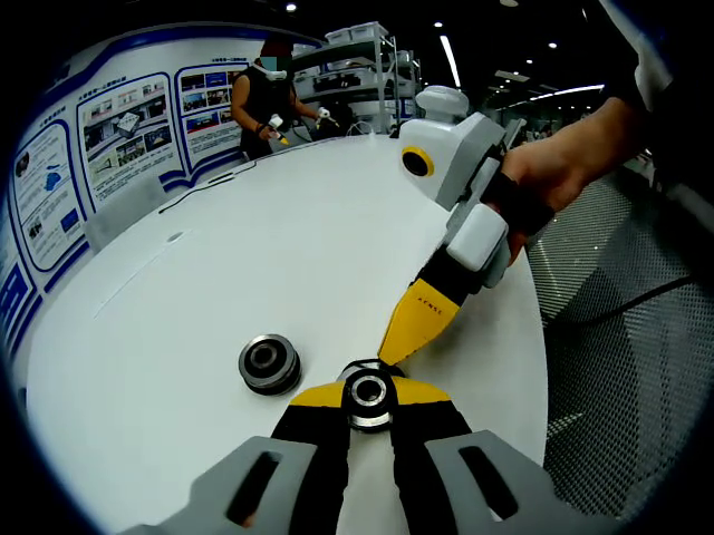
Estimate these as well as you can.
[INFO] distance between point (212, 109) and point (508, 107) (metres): 6.99
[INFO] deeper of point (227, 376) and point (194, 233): point (194, 233)
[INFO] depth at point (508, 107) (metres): 4.50
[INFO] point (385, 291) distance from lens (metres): 0.21
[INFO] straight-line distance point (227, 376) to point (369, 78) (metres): 2.61
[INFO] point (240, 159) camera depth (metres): 2.08
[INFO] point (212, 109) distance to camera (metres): 1.52
